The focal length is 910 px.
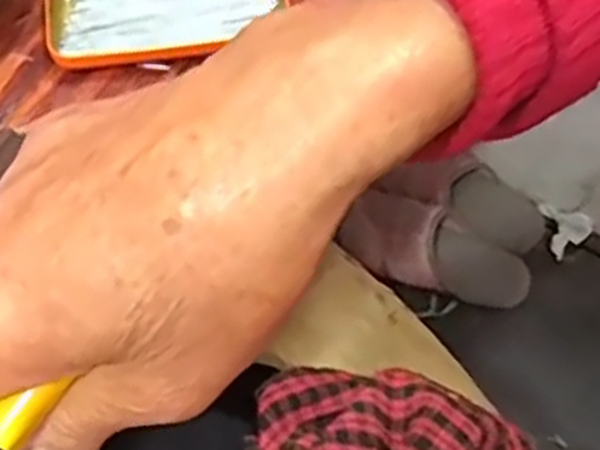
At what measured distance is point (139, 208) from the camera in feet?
0.61

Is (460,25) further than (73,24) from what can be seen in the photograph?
No

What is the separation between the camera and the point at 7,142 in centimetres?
49.8

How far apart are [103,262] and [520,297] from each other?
121.0cm

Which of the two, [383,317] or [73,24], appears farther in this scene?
[383,317]

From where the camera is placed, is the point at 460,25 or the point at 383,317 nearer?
the point at 460,25

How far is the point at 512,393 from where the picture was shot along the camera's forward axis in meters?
1.29

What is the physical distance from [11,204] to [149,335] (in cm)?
5.0

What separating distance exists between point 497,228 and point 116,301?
3.965 feet

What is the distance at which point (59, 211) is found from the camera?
19.9 cm

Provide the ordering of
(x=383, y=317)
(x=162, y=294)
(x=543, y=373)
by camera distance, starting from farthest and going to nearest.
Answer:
(x=543, y=373) > (x=383, y=317) > (x=162, y=294)

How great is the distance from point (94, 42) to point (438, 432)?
30.9 cm

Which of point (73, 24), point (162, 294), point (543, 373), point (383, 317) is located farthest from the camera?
point (543, 373)

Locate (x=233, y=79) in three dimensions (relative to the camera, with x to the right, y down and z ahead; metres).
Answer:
(-0.014, -0.031, 0.193)

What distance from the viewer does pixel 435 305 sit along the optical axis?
1.33 m

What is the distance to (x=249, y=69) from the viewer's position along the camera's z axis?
0.633 feet

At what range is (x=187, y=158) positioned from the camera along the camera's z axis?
0.613 feet

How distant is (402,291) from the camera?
1.34m

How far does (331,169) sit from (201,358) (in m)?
0.05

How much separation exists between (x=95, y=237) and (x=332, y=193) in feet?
0.17

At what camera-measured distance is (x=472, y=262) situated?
4.325ft

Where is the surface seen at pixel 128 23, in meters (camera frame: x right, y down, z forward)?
(-0.105, -0.124, 0.555)

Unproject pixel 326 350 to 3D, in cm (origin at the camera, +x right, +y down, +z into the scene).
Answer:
(2.9, 14.5, 106.9)
